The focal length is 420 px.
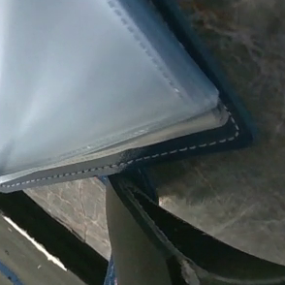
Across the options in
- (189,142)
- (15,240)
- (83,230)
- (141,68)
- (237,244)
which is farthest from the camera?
(15,240)

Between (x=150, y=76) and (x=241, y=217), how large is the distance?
61 millimetres

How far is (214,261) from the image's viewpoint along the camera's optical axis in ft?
0.25

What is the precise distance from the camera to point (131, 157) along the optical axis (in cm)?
12.6

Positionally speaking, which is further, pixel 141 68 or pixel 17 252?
pixel 17 252

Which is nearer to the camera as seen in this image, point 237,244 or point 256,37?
point 256,37

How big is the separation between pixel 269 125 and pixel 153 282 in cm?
5.0

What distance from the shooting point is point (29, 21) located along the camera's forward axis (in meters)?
0.09

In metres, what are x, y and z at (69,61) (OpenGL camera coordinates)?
(-0.017, 0.019, -0.098)

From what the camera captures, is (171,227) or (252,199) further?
(252,199)

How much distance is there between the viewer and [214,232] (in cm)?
14.6

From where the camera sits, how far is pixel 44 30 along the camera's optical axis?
92 mm

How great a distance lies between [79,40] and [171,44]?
20mm

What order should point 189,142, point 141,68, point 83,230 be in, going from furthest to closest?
point 83,230
point 189,142
point 141,68

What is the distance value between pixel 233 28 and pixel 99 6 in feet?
0.11

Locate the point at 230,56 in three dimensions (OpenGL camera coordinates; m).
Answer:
(0.020, 0.020, -0.105)

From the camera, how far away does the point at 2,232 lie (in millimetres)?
231

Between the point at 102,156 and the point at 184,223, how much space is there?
35mm

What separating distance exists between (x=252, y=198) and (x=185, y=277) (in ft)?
0.22

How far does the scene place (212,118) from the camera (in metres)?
0.11

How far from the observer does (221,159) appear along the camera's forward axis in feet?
0.41

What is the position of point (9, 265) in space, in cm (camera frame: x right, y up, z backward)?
(-8.3, -7.7, -25.2)

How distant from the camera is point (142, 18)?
0.09 m
